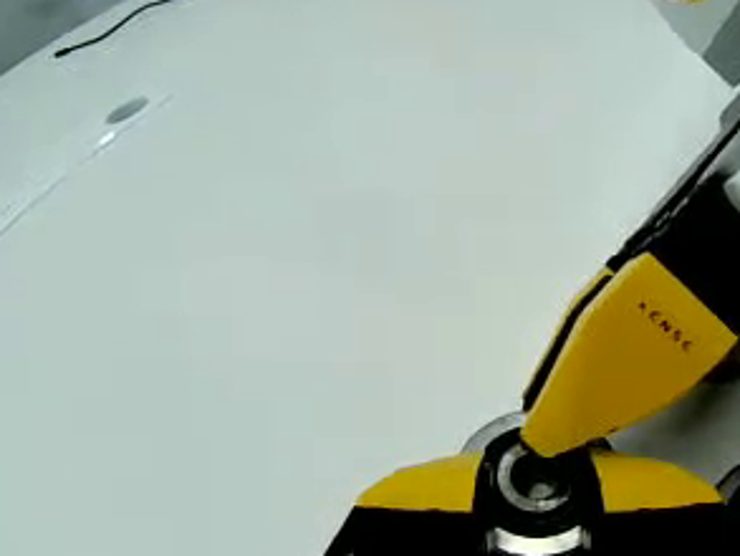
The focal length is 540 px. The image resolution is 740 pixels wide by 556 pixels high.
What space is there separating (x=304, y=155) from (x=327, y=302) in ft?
0.369

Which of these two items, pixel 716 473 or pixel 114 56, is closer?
pixel 716 473

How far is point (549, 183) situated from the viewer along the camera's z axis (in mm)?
227

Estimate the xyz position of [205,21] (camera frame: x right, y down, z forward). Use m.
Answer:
(-0.211, -0.285, 0.563)

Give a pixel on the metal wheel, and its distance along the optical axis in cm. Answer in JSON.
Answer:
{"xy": [534, 496], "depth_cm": 11.8}

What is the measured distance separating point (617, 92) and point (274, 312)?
224 millimetres

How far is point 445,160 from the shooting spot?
0.839ft

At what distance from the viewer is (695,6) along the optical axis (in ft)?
0.392

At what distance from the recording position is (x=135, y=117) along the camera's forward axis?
15.35 inches

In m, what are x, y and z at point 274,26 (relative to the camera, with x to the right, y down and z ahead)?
(-0.106, -0.236, 0.479)

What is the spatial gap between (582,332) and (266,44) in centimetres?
42.3

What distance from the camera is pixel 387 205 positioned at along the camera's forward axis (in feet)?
0.788

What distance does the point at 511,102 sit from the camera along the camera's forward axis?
285mm

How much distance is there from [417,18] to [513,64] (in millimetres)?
139

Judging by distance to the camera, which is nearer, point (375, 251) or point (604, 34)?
point (375, 251)

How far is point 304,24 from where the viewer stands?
0.467 m

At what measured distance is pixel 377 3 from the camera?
0.471m
